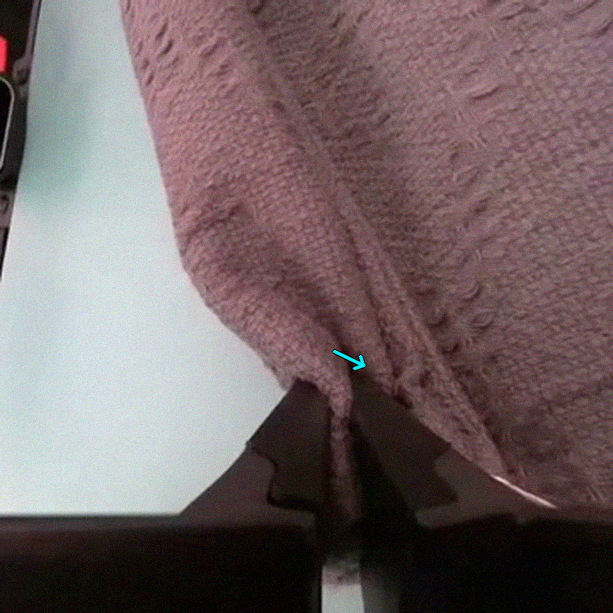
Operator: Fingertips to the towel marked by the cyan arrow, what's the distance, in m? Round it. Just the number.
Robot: 0.01
